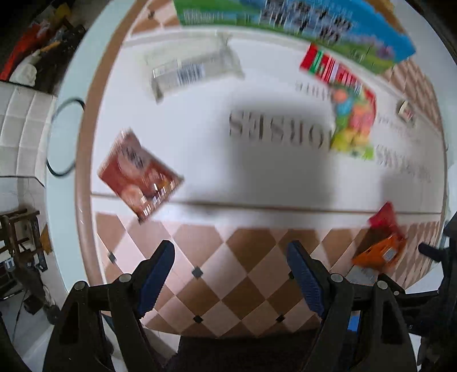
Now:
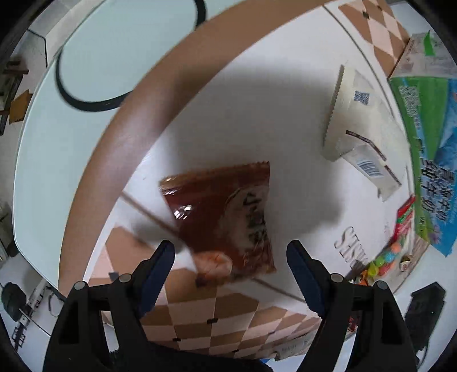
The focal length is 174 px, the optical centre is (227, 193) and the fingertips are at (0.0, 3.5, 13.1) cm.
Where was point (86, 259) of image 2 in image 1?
[93, 247]
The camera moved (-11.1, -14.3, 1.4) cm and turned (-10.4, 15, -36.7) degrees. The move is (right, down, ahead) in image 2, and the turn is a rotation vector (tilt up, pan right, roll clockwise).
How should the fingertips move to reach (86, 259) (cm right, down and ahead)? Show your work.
In image 1: (93, 247)
Lens distortion: too large to triangulate
Depth ≈ 12.6 cm
Right of the camera ≈ -14.7 cm
Down from the camera ≈ 6.9 cm
From the fingertips = (right, down, depth) - fingertips = (-14.7, 6.9, 12.6) - (0.0, 3.5, 13.1) = (-14.7, 3.4, -0.5) cm
Would closing now pinch that exact spot? no
